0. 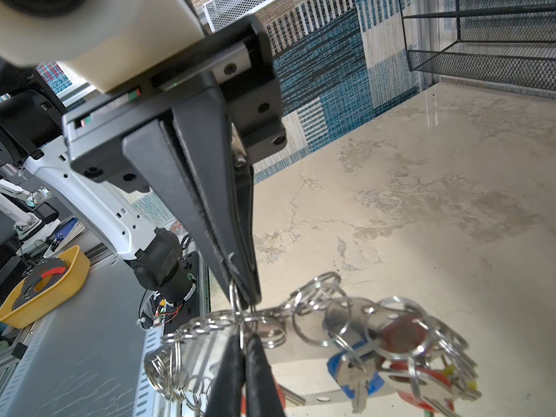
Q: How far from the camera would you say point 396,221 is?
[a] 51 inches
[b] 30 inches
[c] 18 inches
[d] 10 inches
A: c
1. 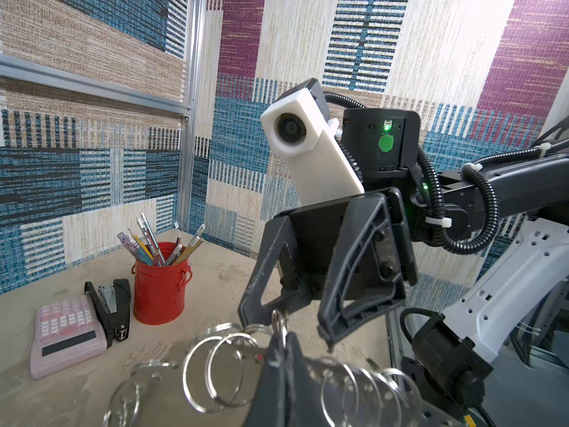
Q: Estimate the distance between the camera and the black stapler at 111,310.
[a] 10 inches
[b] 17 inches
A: b
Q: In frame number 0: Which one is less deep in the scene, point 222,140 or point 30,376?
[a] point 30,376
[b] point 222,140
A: b
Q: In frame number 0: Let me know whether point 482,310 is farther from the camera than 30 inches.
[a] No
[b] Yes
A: a
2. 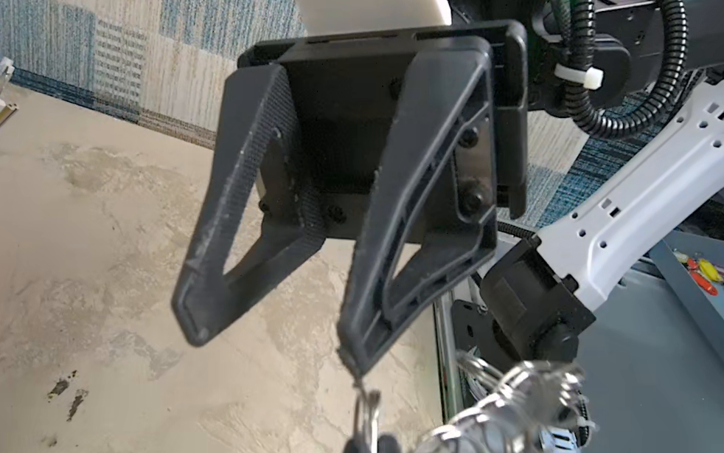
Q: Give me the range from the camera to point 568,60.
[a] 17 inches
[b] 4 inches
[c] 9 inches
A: c
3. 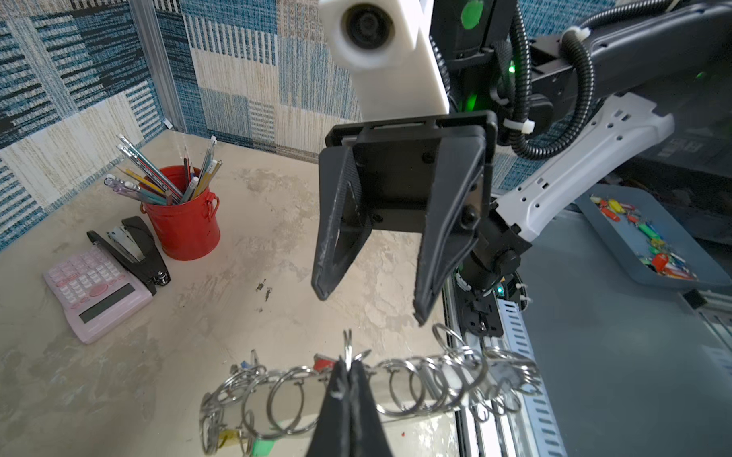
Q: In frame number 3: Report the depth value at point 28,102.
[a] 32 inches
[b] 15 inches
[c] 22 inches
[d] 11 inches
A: b
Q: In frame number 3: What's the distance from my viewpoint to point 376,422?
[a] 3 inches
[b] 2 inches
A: a
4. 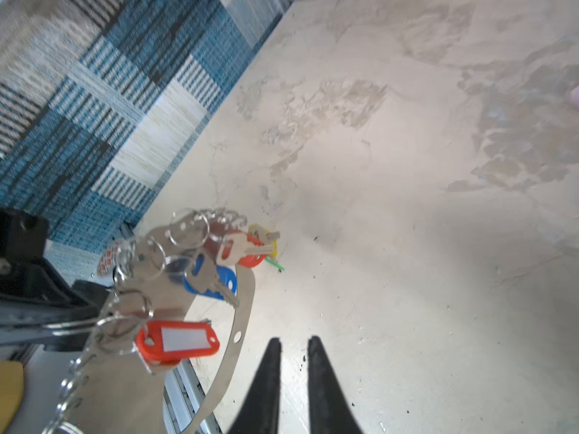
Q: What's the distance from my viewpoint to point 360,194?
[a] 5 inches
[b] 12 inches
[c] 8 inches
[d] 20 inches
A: b
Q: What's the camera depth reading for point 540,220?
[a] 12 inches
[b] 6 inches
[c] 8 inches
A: c
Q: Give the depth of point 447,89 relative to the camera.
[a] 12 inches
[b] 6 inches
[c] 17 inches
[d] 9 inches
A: a
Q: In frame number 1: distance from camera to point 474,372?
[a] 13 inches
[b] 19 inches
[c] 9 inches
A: a
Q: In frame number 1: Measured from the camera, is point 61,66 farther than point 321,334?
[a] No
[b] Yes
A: b
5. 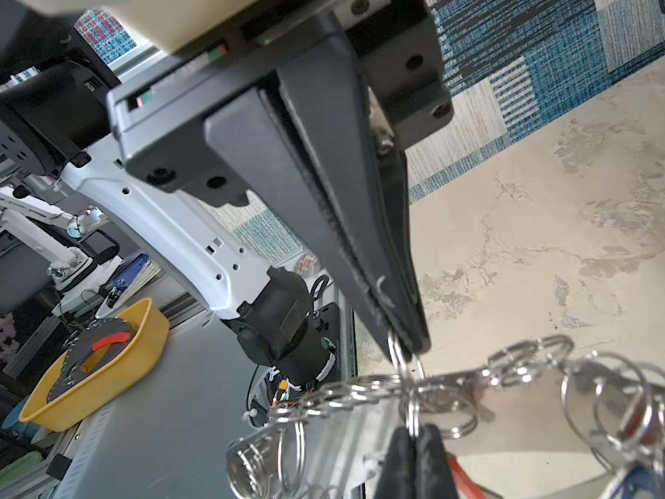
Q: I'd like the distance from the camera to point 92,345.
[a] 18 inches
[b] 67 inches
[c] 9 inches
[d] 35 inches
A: d
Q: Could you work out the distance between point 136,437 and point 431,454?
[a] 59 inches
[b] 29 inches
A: b
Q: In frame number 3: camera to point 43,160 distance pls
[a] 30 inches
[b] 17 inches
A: b
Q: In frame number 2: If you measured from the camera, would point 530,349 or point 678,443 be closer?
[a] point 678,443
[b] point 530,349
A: b
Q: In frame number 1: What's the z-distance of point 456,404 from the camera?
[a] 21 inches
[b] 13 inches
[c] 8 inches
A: b
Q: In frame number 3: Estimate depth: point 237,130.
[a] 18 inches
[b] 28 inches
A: b
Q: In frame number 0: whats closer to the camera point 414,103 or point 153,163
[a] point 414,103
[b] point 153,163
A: b
